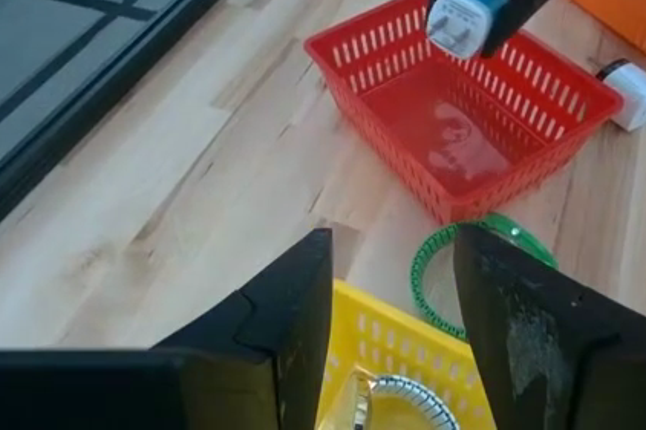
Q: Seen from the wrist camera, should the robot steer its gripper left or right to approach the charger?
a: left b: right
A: b
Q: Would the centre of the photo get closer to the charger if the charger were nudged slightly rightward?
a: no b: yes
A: a
